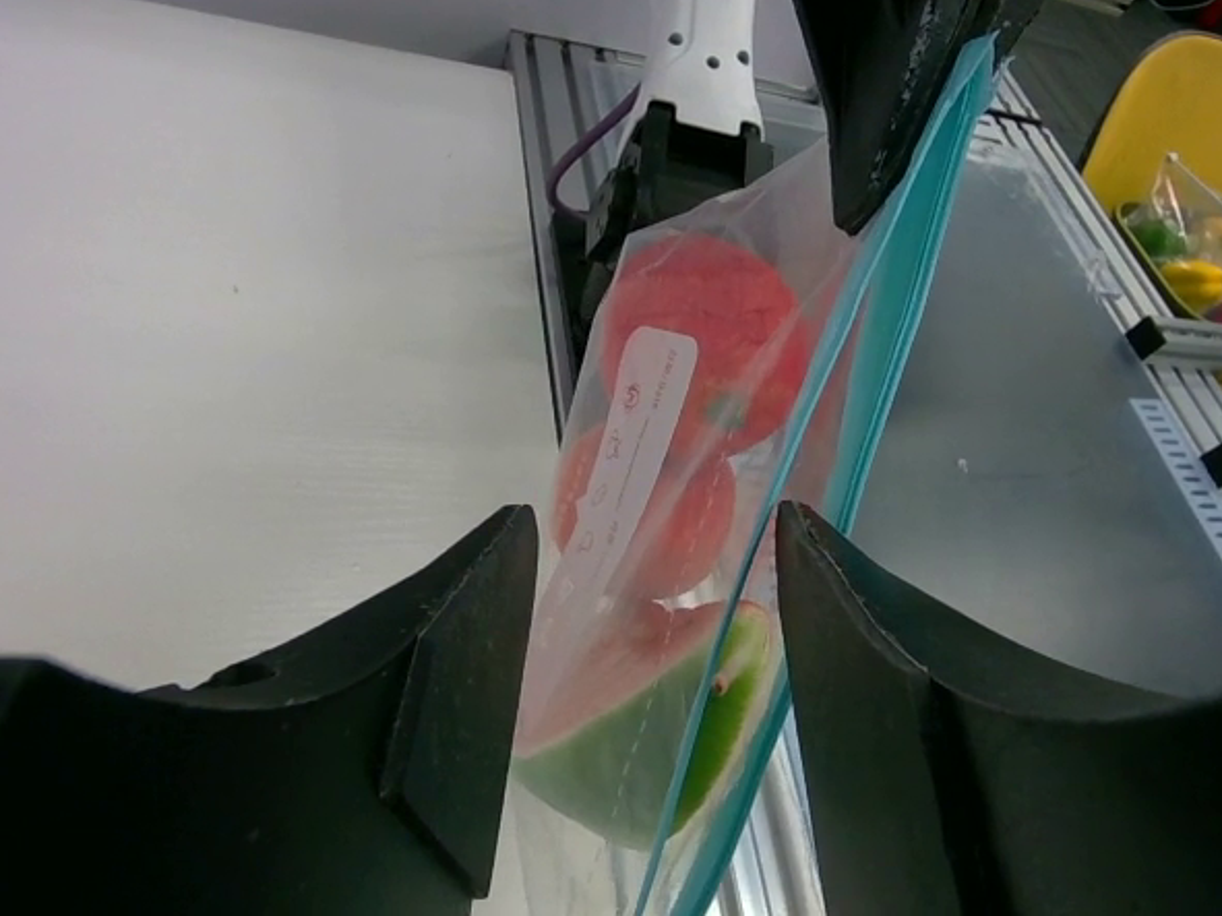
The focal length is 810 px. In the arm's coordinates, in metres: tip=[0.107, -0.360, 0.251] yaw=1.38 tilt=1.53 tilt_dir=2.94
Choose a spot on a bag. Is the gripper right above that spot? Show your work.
Bag: at (753, 331)
Going straight down, the gripper lands at: (487, 806)
Offset right in the picture: about 0.024 m
Offset up in the picture: about 0.057 m
Picture right, in the arm's axes = (cos(yaw), sin(yaw)) = (cos(1.38), sin(1.38)) = (0.190, 0.982)
Picture up, in the arm's axes = (-sin(yaw), cos(yaw)) = (-0.982, 0.190)
Move = offset right * picture right + offset up * picture up = 0.024 * (0.190, 0.982) + 0.057 * (-0.982, 0.190) = (-0.051, 0.034) m
Goal = tip + move = (0.107, -0.360) + (-0.051, 0.034) = (0.056, -0.326) m
Distance to move = sqrt((-0.051)^2 + 0.034^2) = 0.061 m
Lined up (within 0.02 m)? 0.061 >= 0.02, so no
